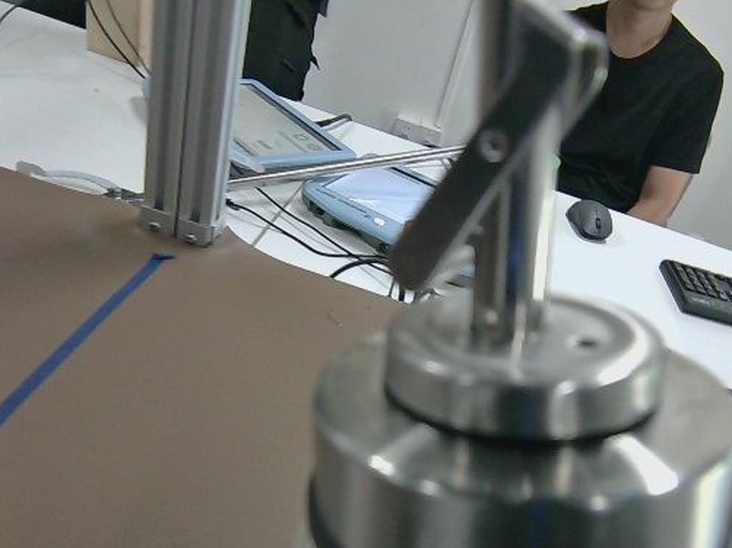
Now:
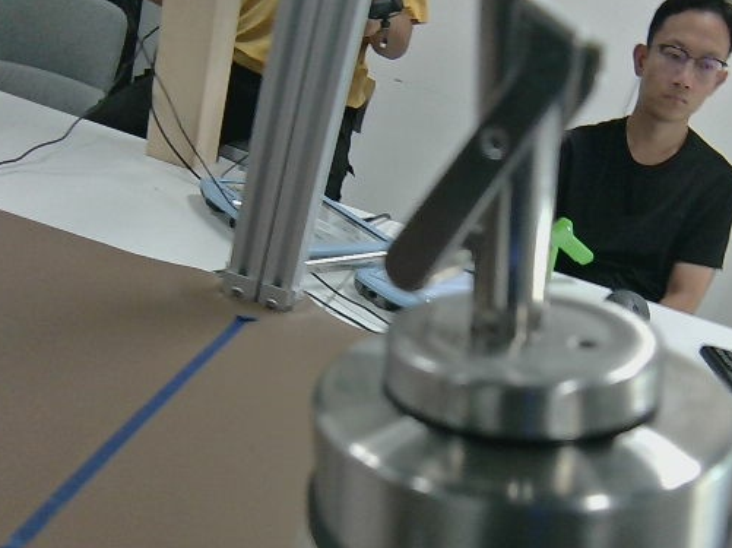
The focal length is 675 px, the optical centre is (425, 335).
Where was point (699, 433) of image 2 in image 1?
moved
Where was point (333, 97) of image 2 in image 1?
[236, 20]
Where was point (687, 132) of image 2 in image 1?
[670, 20]
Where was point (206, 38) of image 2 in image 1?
out of view
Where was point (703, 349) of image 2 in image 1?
[662, 265]
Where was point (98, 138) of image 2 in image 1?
[34, 30]
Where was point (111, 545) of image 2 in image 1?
out of view
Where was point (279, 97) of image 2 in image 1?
[178, 20]
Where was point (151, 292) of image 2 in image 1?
[63, 229]
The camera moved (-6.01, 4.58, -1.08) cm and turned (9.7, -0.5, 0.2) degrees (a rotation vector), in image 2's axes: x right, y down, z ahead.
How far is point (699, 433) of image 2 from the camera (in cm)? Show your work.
In image 1: it moved, so can't triangulate
Depth by eye ~ 20.1 cm
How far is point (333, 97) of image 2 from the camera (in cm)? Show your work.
In image 1: (236, 20)
Lens distortion: small
Corrected for the turn = (236, 20) rotated by (-9.7, 0.5, -0.2) degrees = (253, 151)
Shift in x = 253 - 333 = -80 px
Pixels from centre = 253 - 425 = -172 px
Depth = (focal length * move right - pixels from centre * move ahead) / shift = (675 * (-6.01) - (-172) * (-1.08)) / (-80) = (-4056.75 - 185.76) / (-80) = -4242.51 / (-80) = 53.0 cm
